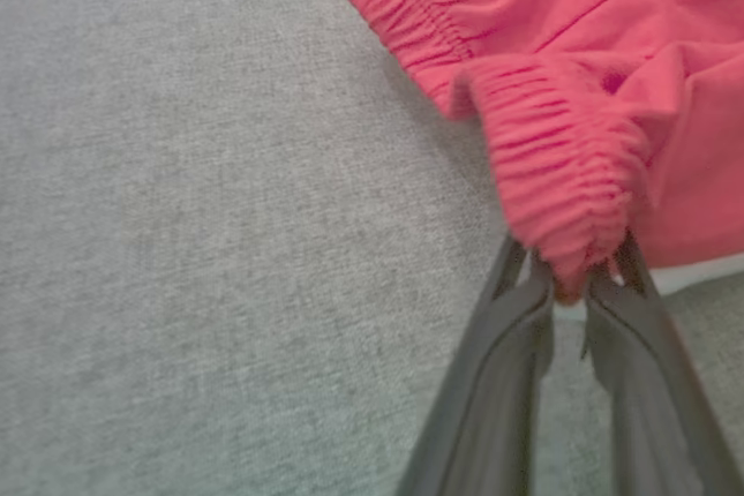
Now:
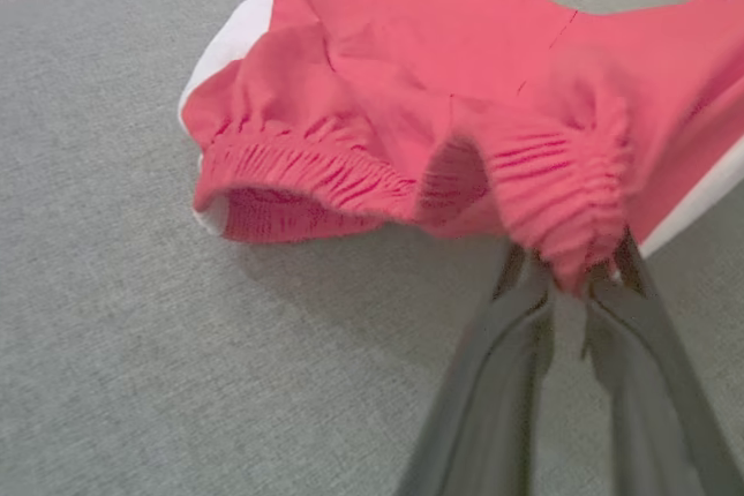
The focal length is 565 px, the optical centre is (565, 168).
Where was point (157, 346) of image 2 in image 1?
[413, 289]
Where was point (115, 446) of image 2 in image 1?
[342, 429]
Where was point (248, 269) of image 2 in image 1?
hidden
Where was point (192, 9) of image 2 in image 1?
out of view
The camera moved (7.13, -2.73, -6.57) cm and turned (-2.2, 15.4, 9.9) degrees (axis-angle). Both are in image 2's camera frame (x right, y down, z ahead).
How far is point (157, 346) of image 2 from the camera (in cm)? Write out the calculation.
Match in image 1: (413, 289)
Lens distortion: too large to triangulate
Depth by eye ~ 17.9 cm
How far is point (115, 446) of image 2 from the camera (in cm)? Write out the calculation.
Match in image 1: (342, 429)
Lens distortion: too large to triangulate
Depth by eye ~ 15.9 cm
